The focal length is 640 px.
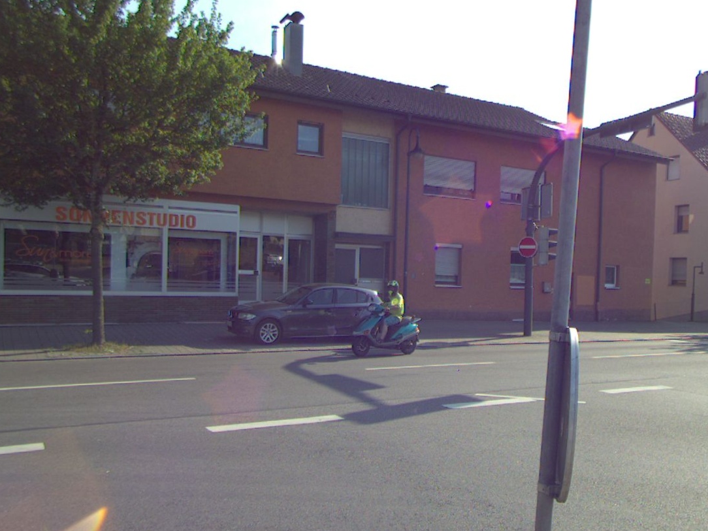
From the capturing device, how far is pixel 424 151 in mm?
23082

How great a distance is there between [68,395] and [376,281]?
15.0m

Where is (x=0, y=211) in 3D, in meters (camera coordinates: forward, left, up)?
(16.93, 9.05, 1.33)

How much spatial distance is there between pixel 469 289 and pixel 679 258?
1537 centimetres

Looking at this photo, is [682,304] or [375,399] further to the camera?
[682,304]

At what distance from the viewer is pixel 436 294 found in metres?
23.2

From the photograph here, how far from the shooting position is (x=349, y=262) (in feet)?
71.9

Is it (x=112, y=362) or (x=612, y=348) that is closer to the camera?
(x=112, y=362)

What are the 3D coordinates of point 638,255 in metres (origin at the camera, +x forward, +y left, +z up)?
(28.25, -12.70, 0.44)

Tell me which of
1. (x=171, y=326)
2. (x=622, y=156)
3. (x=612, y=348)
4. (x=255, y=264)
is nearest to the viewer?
(x=612, y=348)

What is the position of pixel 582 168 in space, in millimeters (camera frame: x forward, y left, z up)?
(26627, -9562, 3905)

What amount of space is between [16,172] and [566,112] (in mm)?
14806

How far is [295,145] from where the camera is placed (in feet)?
67.9

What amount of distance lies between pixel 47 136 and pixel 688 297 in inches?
1176

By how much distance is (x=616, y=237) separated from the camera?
2757 cm

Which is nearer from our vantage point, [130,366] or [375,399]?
[375,399]

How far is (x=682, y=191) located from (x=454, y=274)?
635 inches

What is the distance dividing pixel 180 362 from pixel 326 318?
497 cm

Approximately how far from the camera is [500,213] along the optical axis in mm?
24595

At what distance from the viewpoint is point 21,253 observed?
17086 millimetres

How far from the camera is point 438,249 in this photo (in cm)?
2345

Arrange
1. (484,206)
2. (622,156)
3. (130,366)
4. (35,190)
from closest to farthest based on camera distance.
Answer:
1. (130,366)
2. (35,190)
3. (484,206)
4. (622,156)

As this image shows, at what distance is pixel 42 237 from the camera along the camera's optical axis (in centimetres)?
1741
